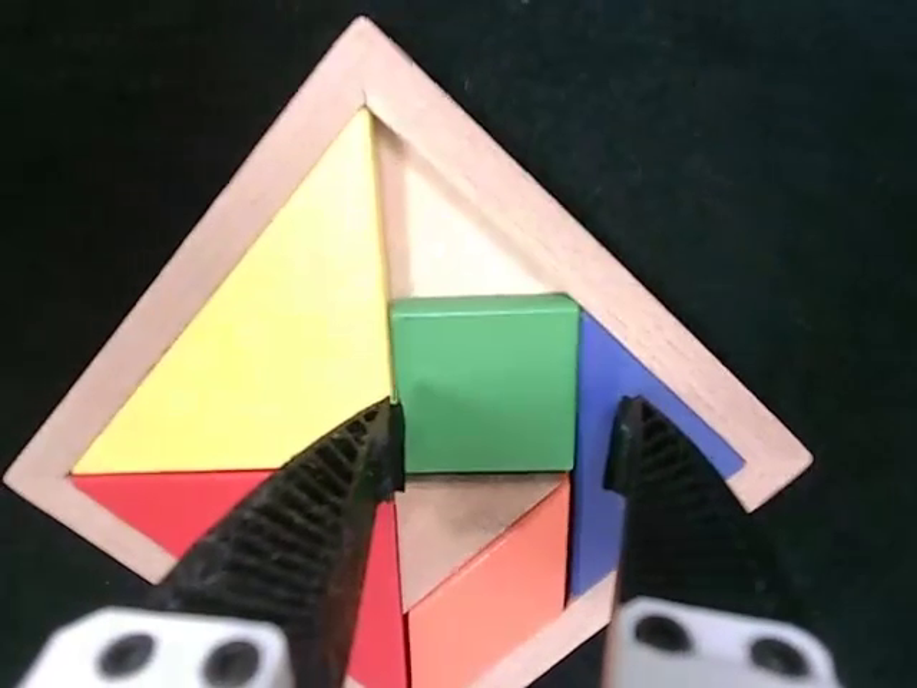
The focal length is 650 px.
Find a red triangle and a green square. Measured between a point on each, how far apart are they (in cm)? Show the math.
Red triangle: pixel (159, 502), depth ~ 14.1 cm
Green square: pixel (486, 379), depth ~ 13.0 cm
Gap in the image plane ~ 7.5 cm
Depth gap = 14.1 - 13.0 = 1.1 cm
Total distance = sqrt(gap in the image plane**2 + depth gap**2) = sqrt(7.5**2 + 1.1**2) = 7.6 cm
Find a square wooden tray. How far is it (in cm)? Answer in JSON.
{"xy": [573, 254], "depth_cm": 12.4}
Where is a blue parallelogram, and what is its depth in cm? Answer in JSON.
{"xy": [595, 376], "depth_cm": 13.3}
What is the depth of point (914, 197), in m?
0.13
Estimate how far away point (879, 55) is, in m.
0.12
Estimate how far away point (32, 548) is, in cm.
14.8
